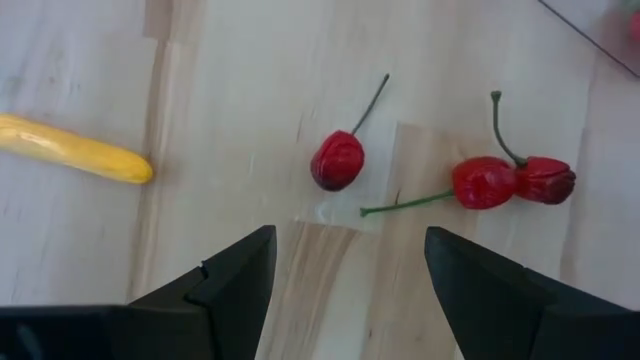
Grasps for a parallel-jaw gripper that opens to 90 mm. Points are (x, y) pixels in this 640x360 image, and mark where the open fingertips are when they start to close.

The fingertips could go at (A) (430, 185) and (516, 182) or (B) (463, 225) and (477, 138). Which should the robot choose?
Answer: B

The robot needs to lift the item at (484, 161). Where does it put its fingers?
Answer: [[471, 232], [476, 132]]

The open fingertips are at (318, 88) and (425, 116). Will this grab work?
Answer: No

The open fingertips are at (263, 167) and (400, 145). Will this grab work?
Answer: Yes

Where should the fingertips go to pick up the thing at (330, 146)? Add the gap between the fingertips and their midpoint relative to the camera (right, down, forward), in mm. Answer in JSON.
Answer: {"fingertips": [[317, 111], [350, 211]], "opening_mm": 44, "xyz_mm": [5, -9, 135]}

